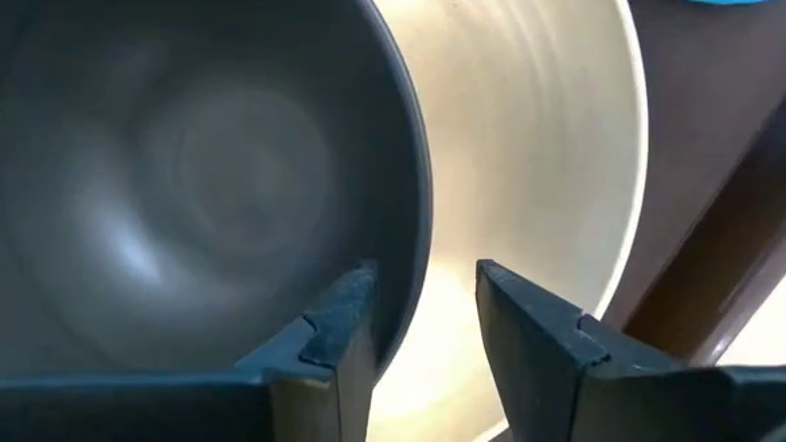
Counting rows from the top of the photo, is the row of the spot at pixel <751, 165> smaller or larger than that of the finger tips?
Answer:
The row number is smaller for the spot at pixel <751, 165>.
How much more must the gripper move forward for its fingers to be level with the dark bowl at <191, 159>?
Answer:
Close to 2.3 in.
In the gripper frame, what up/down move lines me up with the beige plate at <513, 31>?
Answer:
Go 2.3 in up.
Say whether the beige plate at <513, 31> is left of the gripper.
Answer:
nope
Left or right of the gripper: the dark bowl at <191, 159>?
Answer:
Left, judging by the image.
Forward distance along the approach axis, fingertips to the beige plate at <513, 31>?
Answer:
It's 2.3 in.
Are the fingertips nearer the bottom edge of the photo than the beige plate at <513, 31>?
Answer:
Yep.
